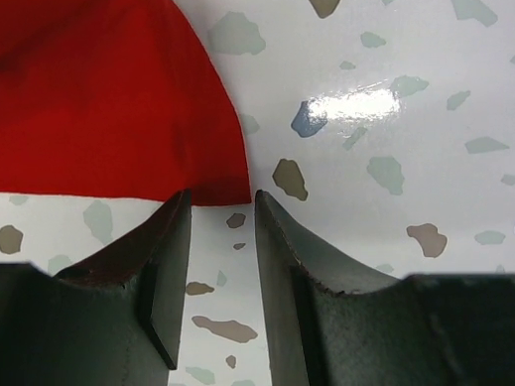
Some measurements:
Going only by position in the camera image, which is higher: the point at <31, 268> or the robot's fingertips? The robot's fingertips.
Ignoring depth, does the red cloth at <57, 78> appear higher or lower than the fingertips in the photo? Higher.
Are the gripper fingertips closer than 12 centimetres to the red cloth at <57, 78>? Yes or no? Yes.
